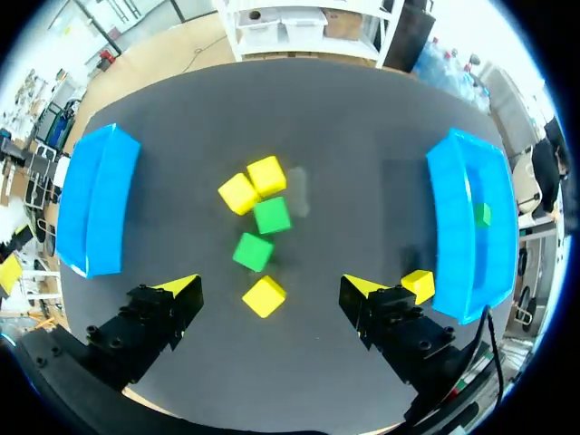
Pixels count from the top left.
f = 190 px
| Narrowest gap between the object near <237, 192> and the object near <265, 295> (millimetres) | 66 |
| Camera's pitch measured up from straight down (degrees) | 8 |
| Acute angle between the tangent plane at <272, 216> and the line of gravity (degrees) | 88 |
